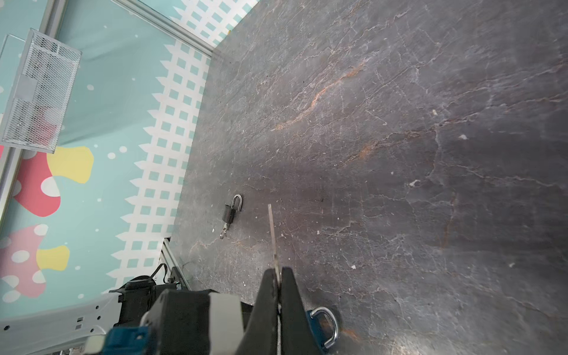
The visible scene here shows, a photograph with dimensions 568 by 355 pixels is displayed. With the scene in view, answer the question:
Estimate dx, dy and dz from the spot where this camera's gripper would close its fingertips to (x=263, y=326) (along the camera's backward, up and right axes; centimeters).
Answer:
(3.3, 0.5, -0.4)

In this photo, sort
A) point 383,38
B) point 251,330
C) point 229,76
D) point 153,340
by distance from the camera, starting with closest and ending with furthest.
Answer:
point 251,330 < point 153,340 < point 383,38 < point 229,76

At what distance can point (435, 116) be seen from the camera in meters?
0.172

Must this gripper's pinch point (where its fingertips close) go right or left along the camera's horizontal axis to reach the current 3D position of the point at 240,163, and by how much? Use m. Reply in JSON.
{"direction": "left", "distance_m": 0.081}

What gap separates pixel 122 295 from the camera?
40.9 cm

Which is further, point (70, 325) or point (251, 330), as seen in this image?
point (70, 325)

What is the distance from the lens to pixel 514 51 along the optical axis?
0.143 metres

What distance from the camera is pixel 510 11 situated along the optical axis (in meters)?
0.148

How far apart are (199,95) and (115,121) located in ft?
1.000

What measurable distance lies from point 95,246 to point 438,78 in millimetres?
937

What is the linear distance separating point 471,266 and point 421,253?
29 mm

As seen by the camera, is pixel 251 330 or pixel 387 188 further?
pixel 387 188

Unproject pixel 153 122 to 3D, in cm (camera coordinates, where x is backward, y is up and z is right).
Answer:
(-73.2, 16.4, -46.2)

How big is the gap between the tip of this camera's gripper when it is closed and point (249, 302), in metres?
0.264

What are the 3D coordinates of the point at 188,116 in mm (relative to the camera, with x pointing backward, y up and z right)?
(-805, 204, -369)

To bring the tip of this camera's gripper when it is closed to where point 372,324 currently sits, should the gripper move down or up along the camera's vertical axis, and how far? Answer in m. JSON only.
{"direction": "down", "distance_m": 0.078}

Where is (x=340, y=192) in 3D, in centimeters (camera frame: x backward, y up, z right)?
(-22.7, -2.4, 7.1)

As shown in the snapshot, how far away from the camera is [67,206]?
0.606 m

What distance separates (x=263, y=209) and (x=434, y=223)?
0.754ft

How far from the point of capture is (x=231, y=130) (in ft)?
1.612

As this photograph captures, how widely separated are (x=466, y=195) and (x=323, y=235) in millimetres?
134

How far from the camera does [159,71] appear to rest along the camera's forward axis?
735 millimetres

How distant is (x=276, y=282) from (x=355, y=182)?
0.524 ft

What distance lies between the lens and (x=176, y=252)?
0.632 meters

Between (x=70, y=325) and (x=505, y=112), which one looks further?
(x=70, y=325)

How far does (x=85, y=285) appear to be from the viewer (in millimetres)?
641

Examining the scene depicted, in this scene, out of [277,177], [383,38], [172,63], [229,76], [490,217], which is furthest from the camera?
[172,63]
